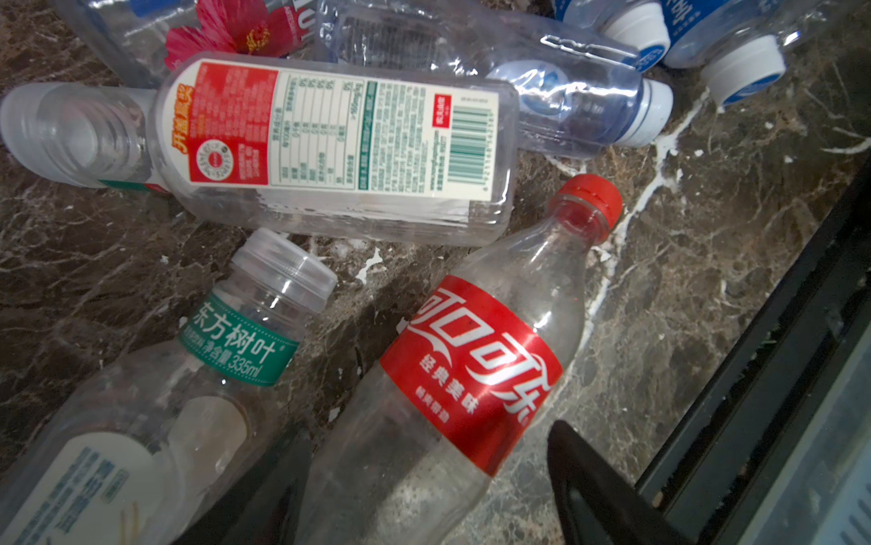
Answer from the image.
**Question:** Would sliding the red-capped bottle @ 471,373 leftward in the image start closing the horizontal gap to the white-and-red labelled bottle @ 329,137?
**Answer:** Yes.

**Question:** If the frame were rotated by two half-turns, where would the red-capped bottle @ 471,373 sit relative to the white-and-red labelled bottle @ 329,137, right or left?
**Answer:** Right.

**Question:** For someone being photographed and looking back at this camera, is the green-banded bottle @ 237,348 on their right or left?
**Answer:** Right.

**Question:** Which way should the green-banded bottle @ 237,348 slide to get closer to the centre of the photo, left or right?
**Answer:** Right.

